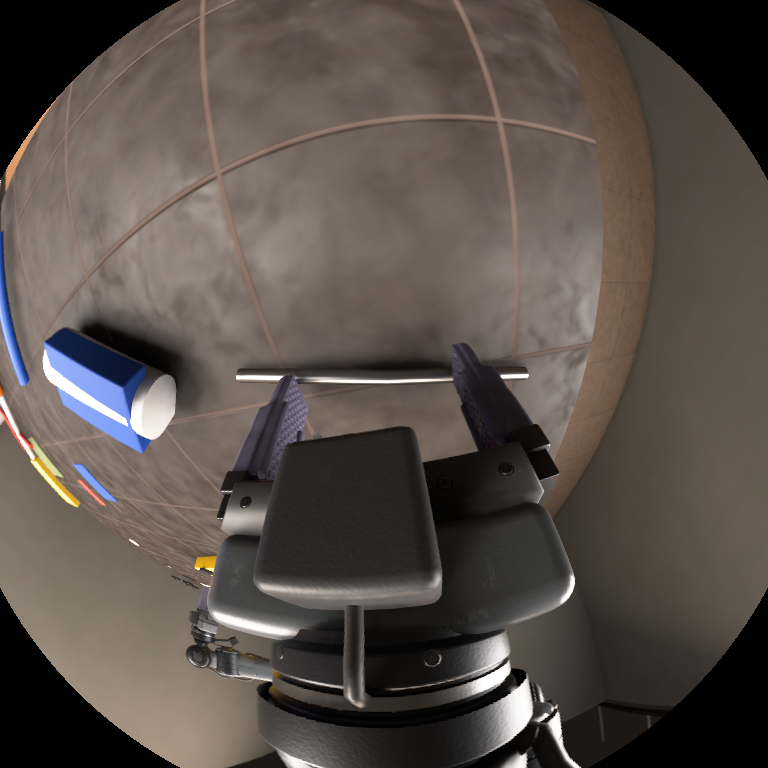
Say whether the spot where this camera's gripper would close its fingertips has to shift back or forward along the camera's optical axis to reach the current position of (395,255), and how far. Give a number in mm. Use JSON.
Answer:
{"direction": "back", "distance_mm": 27}

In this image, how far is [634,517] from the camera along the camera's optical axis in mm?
1057

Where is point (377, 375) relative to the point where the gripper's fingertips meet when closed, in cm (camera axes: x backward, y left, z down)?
(-0.2, -0.2, -0.2)

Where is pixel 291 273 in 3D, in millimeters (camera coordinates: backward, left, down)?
(-133, 52, -62)

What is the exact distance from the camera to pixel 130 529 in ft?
1.42

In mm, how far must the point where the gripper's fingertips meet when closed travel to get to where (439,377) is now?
41

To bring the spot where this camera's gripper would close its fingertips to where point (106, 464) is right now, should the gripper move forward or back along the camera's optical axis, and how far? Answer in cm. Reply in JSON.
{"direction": "forward", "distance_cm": 8.3}

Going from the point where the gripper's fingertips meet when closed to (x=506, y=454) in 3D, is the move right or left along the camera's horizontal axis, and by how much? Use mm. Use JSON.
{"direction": "right", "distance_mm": 41}

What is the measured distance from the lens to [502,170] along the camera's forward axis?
0.10 metres

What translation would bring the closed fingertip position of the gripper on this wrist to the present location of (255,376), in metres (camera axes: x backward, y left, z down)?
(0.000, 0.079, -0.001)

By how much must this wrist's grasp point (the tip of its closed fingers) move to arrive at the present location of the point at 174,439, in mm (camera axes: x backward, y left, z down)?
(-46, 209, 60)

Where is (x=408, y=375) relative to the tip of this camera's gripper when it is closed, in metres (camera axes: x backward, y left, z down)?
(-0.003, -0.021, -0.002)

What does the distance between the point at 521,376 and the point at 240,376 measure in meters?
0.20

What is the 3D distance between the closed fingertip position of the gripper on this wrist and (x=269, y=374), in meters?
0.07

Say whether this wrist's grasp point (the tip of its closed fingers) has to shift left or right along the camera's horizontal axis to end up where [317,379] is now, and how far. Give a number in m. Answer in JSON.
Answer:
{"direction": "left", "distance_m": 0.036}

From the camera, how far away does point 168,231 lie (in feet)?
0.34

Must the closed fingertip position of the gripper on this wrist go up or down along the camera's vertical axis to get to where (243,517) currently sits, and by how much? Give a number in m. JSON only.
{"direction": "down", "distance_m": 0.044}

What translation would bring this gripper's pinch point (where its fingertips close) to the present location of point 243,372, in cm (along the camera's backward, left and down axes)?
(0.0, 8.9, -0.4)
